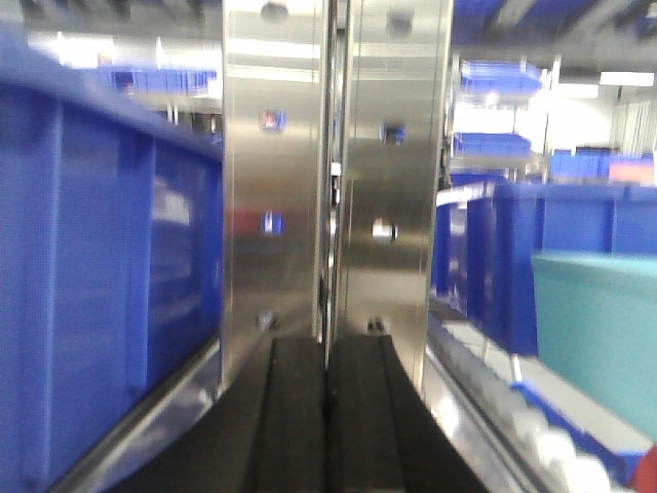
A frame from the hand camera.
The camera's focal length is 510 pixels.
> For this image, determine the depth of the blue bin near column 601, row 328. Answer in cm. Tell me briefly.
About 36.9cm from the camera.
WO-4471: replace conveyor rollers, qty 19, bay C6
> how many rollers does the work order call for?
19 rollers
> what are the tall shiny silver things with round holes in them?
They look like a pair of upright metal posts or plates, standing side by side.
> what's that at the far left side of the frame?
a blue plastic bin
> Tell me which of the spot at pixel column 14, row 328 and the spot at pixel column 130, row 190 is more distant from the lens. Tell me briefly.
The spot at pixel column 130, row 190 is farther.
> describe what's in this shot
A low view along dark gripper fingers towards two upright metal posts, with blue plastic bins on both sides, a teal container at right and more blue bins on shelving behind.
